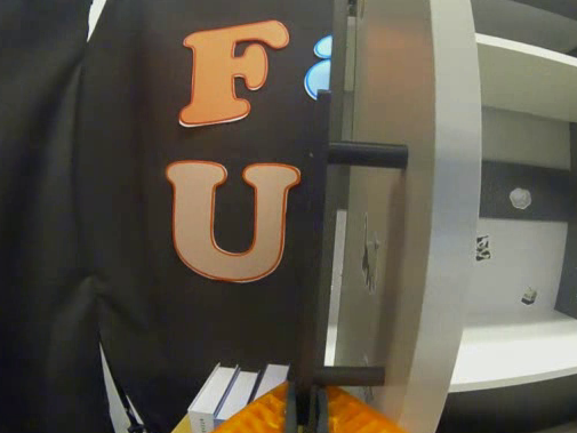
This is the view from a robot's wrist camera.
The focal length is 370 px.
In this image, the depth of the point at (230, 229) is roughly 67.8 centimetres.
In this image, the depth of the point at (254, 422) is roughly 9.9 centimetres.
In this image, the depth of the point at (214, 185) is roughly 67.3 centimetres.
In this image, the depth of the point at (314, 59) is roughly 63.6 centimetres.
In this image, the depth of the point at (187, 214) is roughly 68.2 centimetres.
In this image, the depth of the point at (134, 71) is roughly 68.7 centimetres.
